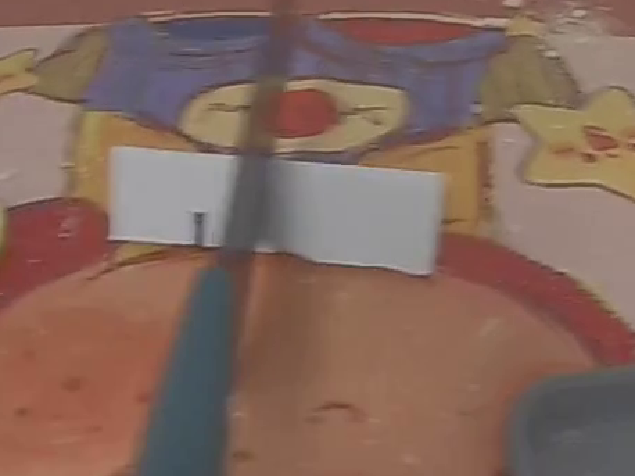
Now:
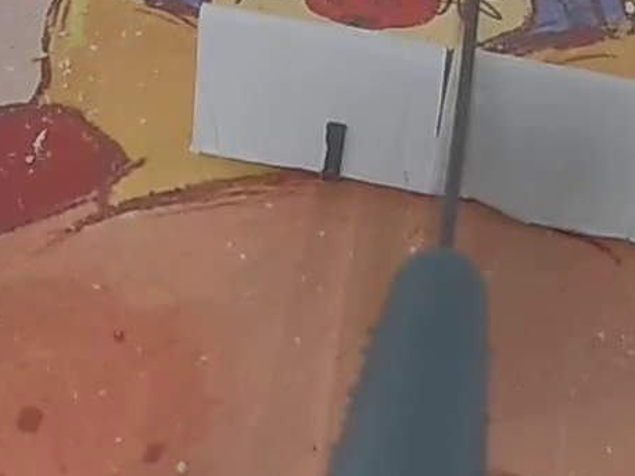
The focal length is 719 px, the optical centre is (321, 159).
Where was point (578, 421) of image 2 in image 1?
[387, 375]
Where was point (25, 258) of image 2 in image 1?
[65, 295]
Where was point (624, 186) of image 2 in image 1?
[427, 237]
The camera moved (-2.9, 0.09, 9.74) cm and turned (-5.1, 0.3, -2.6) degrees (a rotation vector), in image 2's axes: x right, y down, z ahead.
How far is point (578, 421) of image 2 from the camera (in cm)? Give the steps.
Match in image 1: (387, 375)
Lens distortion: too large to triangulate
Depth ≈ 11.8 cm
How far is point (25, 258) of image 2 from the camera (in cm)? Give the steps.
Match in image 1: (65, 295)
Lens distortion: too large to triangulate
Depth ≈ 14.6 cm
